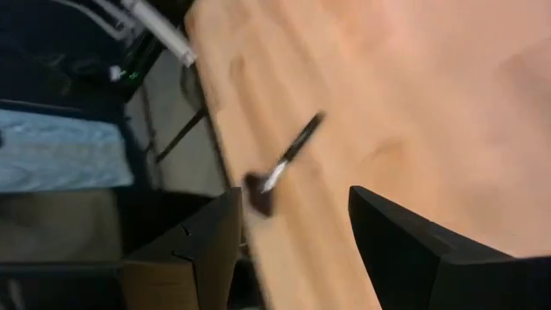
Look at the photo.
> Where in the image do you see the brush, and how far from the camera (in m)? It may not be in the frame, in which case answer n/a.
(284,160), 0.34m
